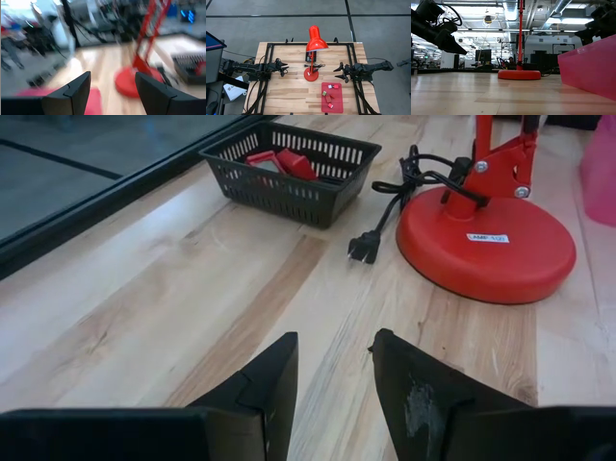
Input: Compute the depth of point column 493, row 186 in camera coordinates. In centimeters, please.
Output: 25.4
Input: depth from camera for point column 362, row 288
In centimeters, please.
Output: 26.0
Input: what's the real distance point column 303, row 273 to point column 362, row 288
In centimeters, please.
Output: 5.2
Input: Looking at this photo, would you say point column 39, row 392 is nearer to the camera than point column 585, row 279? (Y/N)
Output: Y
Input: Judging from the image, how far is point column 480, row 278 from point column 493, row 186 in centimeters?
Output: 7.9
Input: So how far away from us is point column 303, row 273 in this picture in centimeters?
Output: 27.0
